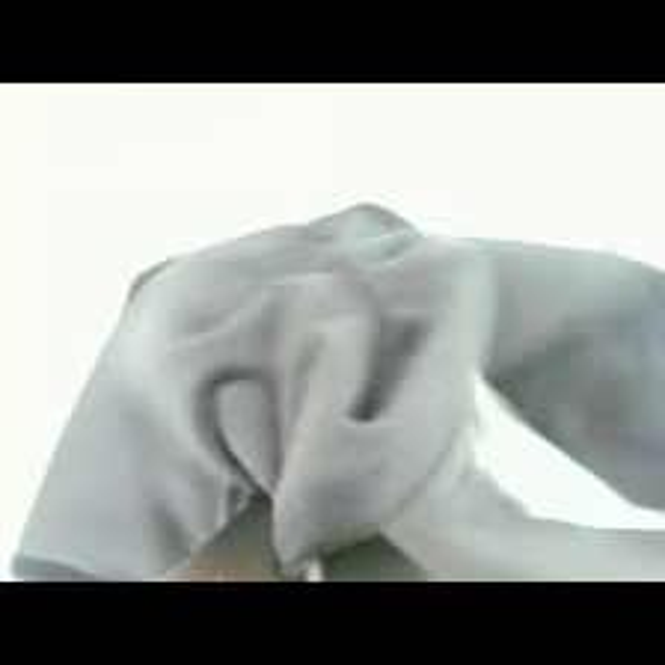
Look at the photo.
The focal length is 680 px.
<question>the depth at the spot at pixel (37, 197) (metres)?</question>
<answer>0.420 metres.</answer>
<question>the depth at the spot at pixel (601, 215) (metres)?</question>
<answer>0.396 metres.</answer>
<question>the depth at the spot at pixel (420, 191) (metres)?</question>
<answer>0.406 metres.</answer>
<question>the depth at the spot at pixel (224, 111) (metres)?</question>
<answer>0.422 metres.</answer>
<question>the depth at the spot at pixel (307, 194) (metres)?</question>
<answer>0.410 metres.</answer>
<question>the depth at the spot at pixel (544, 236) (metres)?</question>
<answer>0.397 metres.</answer>
